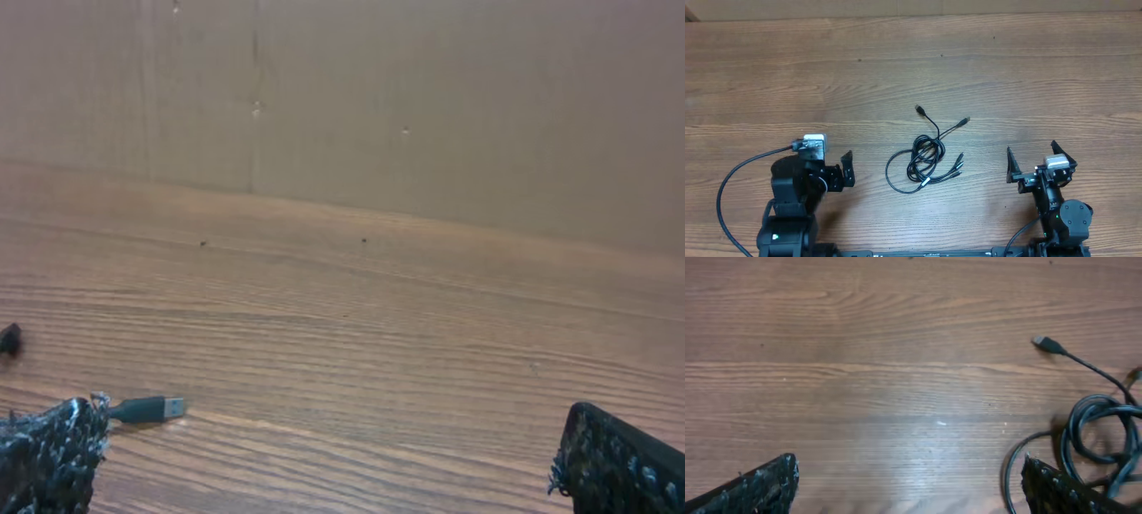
the coil at (1096, 432) left/right from fingers: right by 230 mm
remaining TCP advance to the coil at (1096, 432): 165 mm
